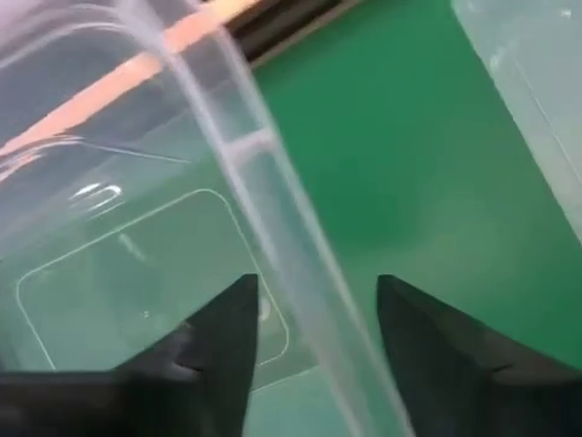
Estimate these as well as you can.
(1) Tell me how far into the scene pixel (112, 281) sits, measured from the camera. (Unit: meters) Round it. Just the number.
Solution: 0.23
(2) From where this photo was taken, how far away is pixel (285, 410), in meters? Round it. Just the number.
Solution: 0.23
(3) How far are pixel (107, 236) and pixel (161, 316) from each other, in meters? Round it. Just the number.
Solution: 0.06
